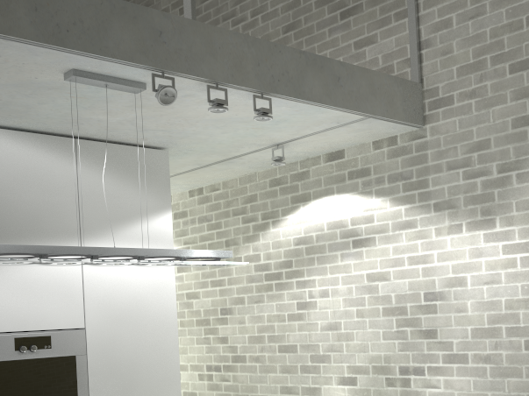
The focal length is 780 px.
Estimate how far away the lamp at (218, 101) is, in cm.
419.4
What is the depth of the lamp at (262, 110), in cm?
441.7
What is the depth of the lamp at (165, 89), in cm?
394.3
